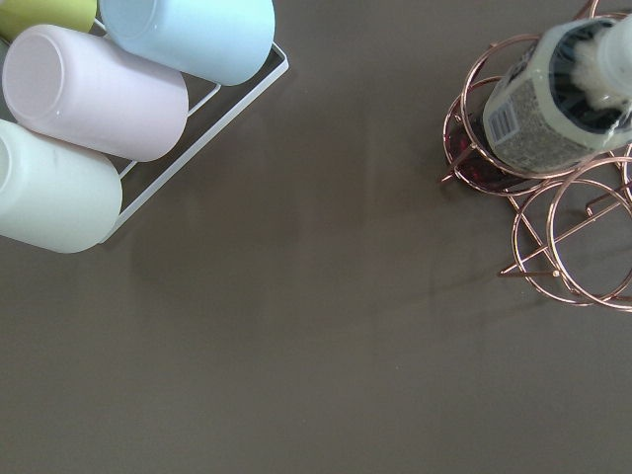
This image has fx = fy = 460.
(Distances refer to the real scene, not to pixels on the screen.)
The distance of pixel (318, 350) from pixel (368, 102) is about 21.3 cm.
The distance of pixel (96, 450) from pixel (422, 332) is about 28.7 cm.
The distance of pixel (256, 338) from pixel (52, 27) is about 25.5 cm.
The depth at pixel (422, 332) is 37.3 cm.
